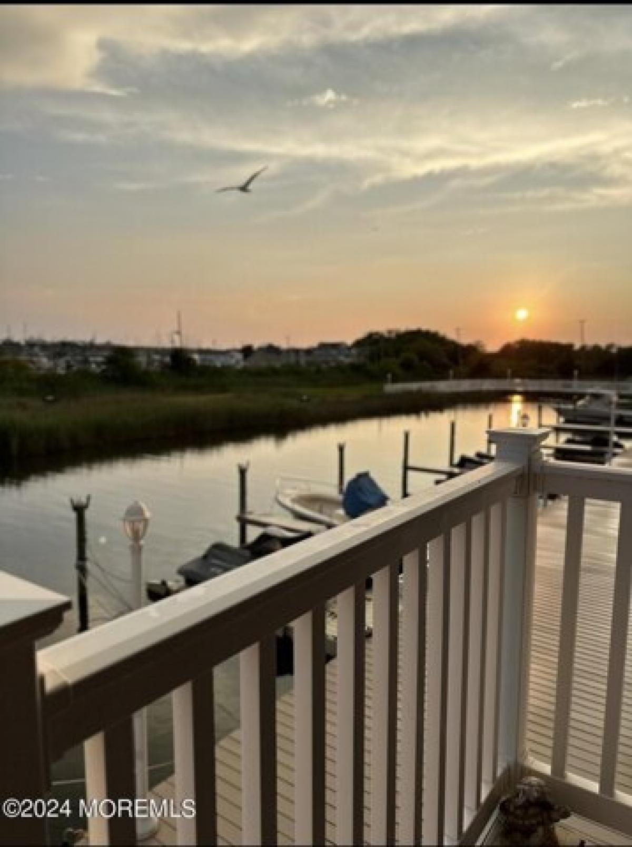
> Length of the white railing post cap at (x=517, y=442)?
Best guess, 0.17 m.
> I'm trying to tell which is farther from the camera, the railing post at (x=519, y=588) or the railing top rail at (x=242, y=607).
My answer is the railing post.
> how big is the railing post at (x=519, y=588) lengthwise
Roughly 1.10 m.
